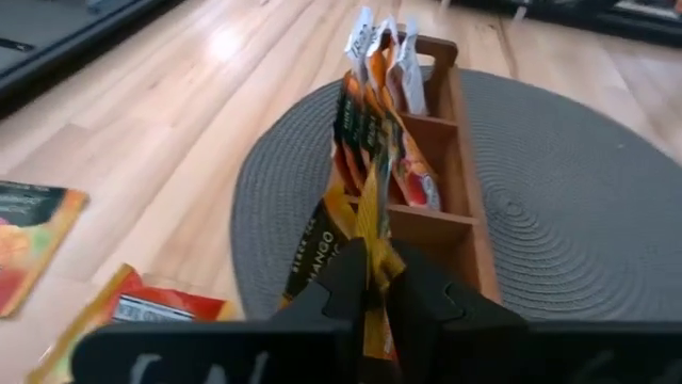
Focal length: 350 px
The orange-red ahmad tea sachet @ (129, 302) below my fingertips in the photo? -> Yes.
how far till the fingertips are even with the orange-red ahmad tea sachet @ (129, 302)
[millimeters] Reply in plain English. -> The remaining forward travel before the fingers are even with the orange-red ahmad tea sachet @ (129, 302) is 30 millimeters.
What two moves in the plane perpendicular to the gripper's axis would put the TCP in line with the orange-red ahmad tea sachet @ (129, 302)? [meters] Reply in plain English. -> To center the orange-red ahmad tea sachet @ (129, 302) on the tool axis, the gripper moves 0.106 meters left and 0.042 meters down.
